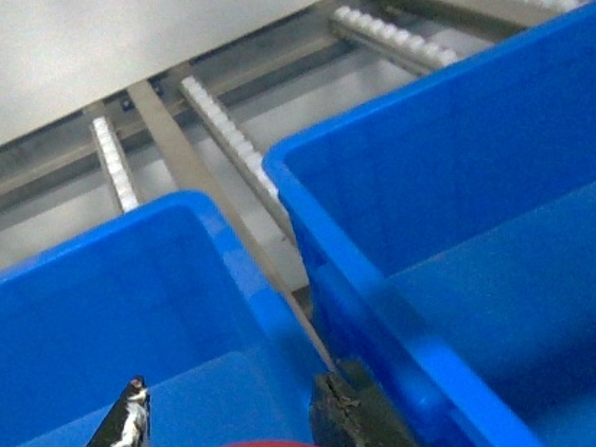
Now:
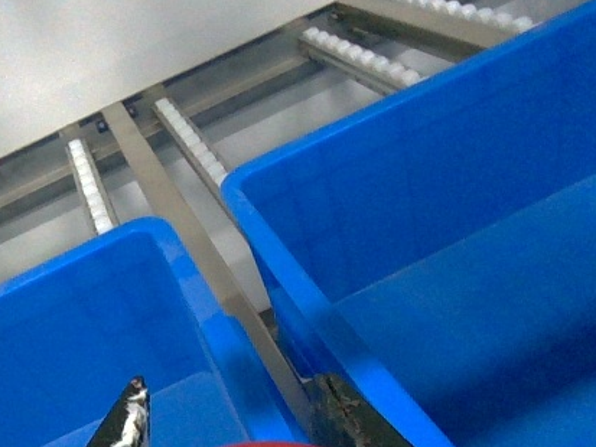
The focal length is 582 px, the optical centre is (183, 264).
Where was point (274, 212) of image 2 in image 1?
[316, 188]
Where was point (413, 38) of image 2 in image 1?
[450, 17]
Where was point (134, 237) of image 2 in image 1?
[172, 210]
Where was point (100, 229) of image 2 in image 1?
[126, 207]
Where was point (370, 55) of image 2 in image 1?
[404, 35]
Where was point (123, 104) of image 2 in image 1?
[148, 82]
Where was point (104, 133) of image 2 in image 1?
[129, 111]
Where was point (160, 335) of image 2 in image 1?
[194, 312]
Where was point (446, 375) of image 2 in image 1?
[490, 360]
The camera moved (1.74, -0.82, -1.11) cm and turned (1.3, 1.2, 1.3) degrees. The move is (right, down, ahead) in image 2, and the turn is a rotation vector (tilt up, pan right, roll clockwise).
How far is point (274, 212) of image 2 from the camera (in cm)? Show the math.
Same point in image 1: (316, 188)
Lens distortion: small
Without the rotation = (316, 188) rotated by (-1.3, -1.2, -1.3) degrees = (301, 199)
Shift in x = 301 - 274 = 27 px
Pixels from centre = 301 - 183 = 118 px
Depth = (focal length × move right - pixels from centre × move ahead) / shift = (582 × 1.74 - 118 × (-1.11)) / 27 = (1012.68 - (-130.98)) / 27 = 1143.66 / 27 = 42.4 cm
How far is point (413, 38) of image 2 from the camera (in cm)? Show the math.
Same point in image 1: (450, 17)
Lens distortion: small
Without the rotation = (450, 17) rotated by (-1.3, -1.2, -1.3) degrees = (428, 29)
Shift in x = 428 - 413 = 15 px
Pixels from centre = 428 - 183 = 245 px
Depth = (focal length × move right - pixels from centre × move ahead) / shift = (582 × 1.74 - 245 × (-1.11)) / 15 = (1012.68 - (-271.95)) / 15 = 1284.63 / 15 = 85.6 cm
